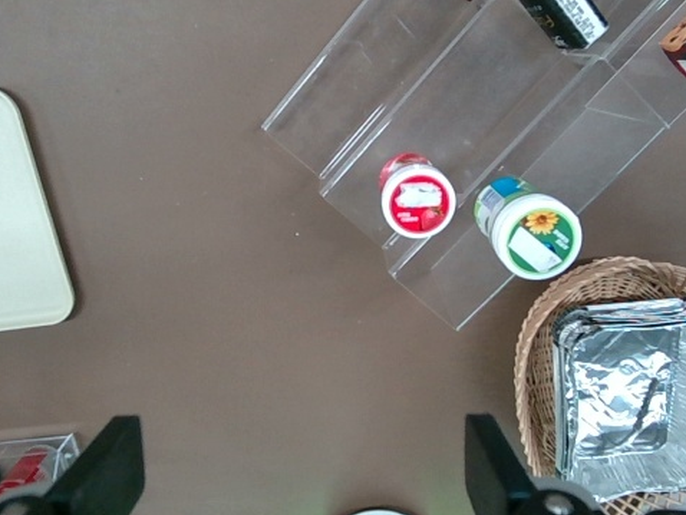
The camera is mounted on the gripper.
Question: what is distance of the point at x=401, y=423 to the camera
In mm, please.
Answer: 679 millimetres.

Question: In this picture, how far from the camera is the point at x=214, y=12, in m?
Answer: 0.524 metres.

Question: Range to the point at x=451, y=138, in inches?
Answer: 20.1 inches.

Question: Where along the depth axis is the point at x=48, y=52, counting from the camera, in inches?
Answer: 21.2 inches.

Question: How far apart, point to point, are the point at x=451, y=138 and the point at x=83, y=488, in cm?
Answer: 45.6 centimetres.

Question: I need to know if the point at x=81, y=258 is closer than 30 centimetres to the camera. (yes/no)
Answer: No.

